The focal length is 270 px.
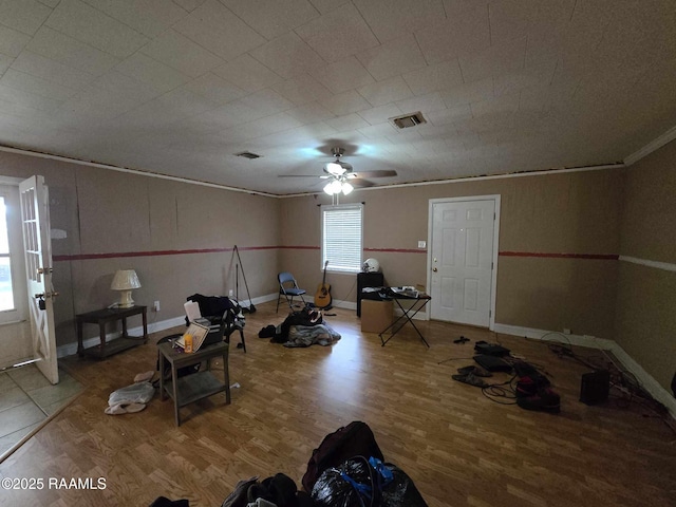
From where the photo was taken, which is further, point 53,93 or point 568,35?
point 53,93

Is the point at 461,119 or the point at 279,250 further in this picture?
the point at 279,250

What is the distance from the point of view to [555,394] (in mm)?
2400

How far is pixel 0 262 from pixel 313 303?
441 cm

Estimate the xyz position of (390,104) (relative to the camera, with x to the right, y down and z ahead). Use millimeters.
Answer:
(377, -1078, 1957)

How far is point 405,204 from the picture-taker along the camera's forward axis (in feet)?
16.3

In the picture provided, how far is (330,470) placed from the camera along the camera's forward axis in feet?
4.35

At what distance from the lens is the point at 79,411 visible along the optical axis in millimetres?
2291

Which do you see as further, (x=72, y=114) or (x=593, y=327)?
(x=593, y=327)

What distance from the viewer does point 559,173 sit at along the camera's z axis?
3789mm

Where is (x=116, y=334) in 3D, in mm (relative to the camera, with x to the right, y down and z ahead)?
(-3068, 1120, 3762)

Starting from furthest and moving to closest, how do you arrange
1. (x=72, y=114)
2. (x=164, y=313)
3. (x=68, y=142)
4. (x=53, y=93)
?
(x=164, y=313), (x=68, y=142), (x=72, y=114), (x=53, y=93)

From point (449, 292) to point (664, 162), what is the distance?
2.85 meters

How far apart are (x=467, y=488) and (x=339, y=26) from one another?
8.48 ft

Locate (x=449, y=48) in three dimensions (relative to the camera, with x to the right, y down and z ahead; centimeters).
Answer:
(56, -104, 137)

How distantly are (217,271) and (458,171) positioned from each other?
14.9ft

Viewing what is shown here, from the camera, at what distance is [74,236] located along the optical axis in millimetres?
3396

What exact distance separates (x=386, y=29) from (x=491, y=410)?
2883 millimetres

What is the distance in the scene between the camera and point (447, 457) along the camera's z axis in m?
1.85

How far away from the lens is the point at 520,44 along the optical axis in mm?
1340

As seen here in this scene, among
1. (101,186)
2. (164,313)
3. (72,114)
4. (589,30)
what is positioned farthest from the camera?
(164,313)

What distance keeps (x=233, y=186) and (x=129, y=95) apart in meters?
3.44

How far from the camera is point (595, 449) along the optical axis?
1.93 meters
